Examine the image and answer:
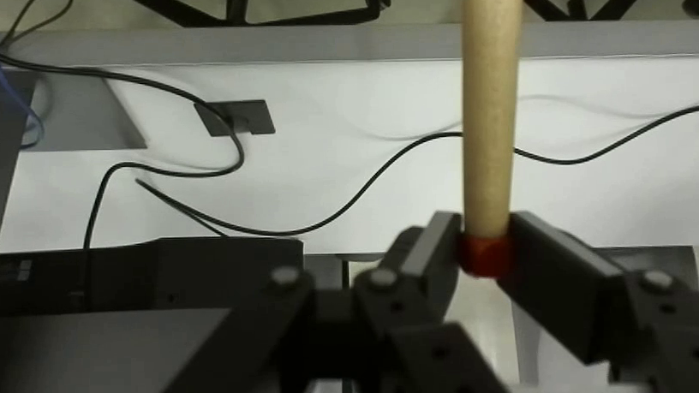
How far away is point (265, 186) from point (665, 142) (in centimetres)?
51.8

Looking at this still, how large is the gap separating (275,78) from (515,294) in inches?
19.27

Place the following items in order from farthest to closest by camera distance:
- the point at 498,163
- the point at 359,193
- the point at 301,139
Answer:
the point at 359,193, the point at 301,139, the point at 498,163

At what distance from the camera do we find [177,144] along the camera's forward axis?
2.471ft

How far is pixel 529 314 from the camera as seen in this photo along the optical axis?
140mm

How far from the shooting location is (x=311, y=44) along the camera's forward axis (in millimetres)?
587

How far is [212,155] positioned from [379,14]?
101.8 cm

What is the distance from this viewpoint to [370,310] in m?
0.11

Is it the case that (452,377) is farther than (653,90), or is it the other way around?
(653,90)

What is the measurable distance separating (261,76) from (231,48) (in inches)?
1.57

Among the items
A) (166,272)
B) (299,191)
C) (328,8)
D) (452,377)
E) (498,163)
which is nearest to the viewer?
(452,377)

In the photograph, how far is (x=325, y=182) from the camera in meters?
0.86

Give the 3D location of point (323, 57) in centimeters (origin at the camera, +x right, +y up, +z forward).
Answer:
(-2.4, 13.0, 58.4)

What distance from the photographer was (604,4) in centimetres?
152.1

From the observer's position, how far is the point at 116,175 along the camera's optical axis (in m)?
0.83

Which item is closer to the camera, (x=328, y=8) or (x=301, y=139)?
(x=301, y=139)

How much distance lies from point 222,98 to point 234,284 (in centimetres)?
19.1

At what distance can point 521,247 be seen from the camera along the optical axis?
0.16 metres

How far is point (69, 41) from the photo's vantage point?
23.21 inches

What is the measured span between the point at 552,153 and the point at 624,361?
72.0cm

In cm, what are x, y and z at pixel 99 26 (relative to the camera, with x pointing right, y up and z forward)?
(-66.0, 45.2, 166.2)

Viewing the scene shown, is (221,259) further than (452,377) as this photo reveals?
Yes

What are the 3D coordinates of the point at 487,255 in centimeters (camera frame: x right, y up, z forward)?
(3.6, -1.5, 16.4)
